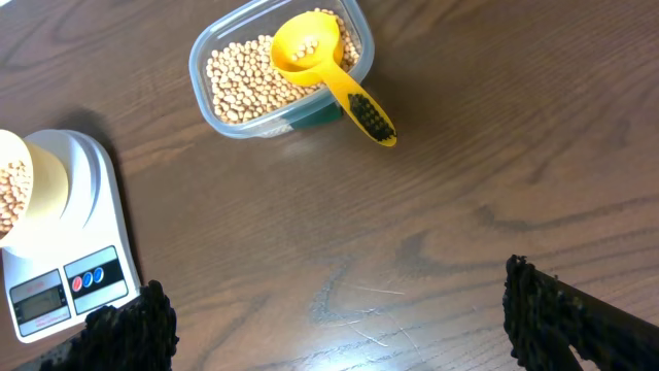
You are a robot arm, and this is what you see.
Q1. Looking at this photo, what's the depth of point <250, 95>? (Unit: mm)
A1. 307 mm

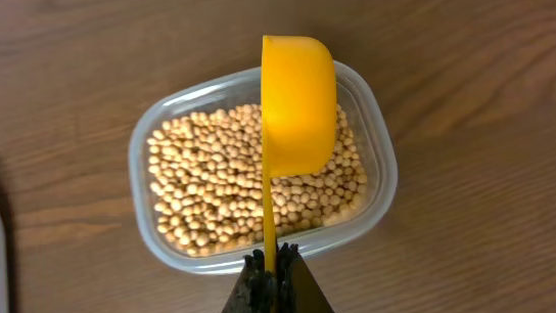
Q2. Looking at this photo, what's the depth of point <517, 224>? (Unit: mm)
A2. 247 mm

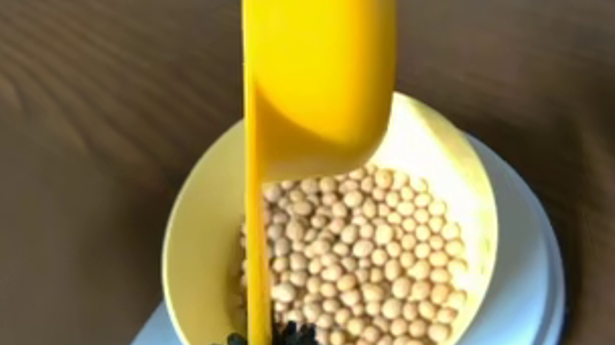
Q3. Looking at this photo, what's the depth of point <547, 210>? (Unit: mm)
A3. 295 mm

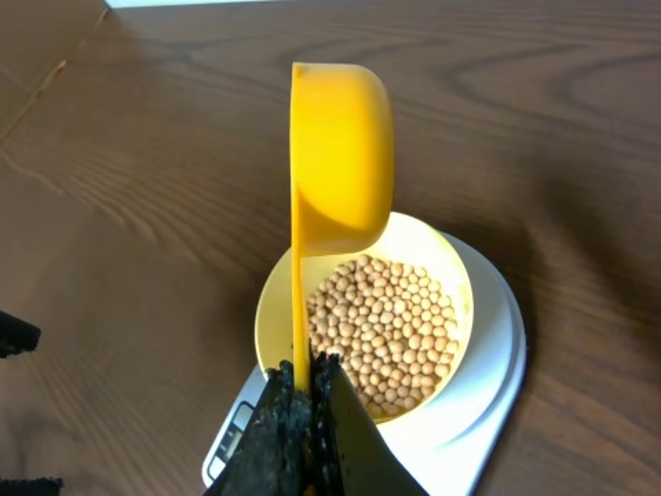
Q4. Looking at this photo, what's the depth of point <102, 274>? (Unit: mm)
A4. 454 mm

